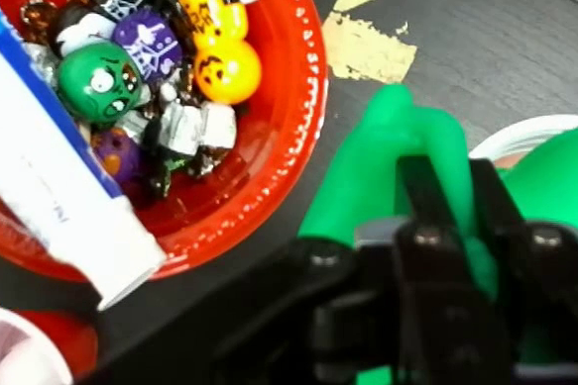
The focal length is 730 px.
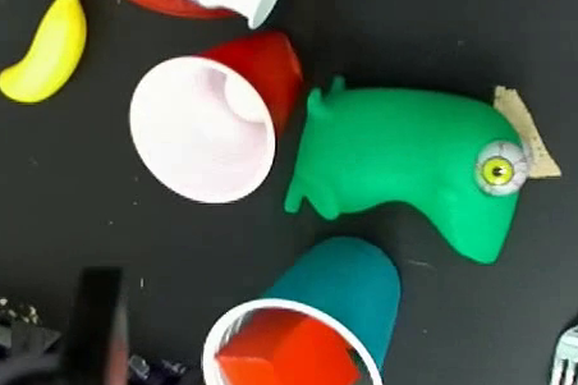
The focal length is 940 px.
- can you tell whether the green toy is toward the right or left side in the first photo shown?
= left
